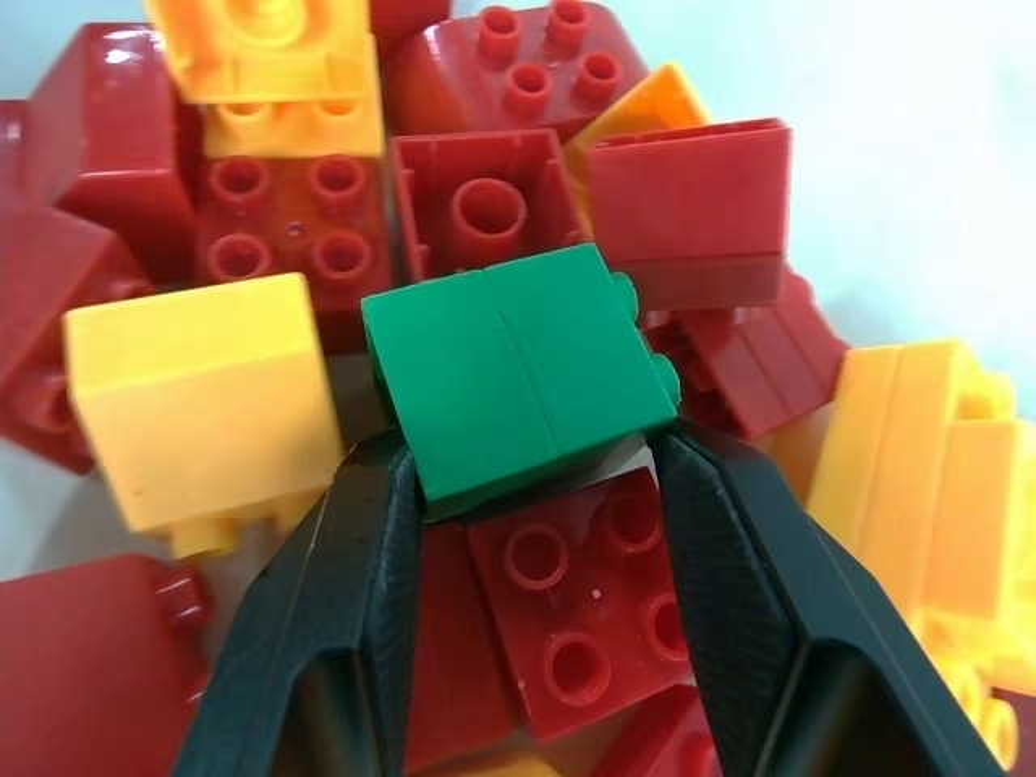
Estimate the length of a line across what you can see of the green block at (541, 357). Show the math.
Actual span ≈ 3.6 cm
Edges: (395, 412), (635, 323)
Apparent span = √((635 - 395)² + (412 - 323)²) = 256 px
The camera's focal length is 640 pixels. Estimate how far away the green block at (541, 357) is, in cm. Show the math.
Depth = focal length × actual span / apparent span = 640 × 3.6 / 256 = 9.0 cm
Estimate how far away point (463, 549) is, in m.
0.10
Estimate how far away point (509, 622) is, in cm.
9.1
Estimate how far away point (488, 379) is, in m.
0.09
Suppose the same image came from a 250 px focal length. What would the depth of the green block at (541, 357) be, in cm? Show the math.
Depth = focal length × actual span / apparent span = 250 × 3.6 / 256 = 3.5 cm
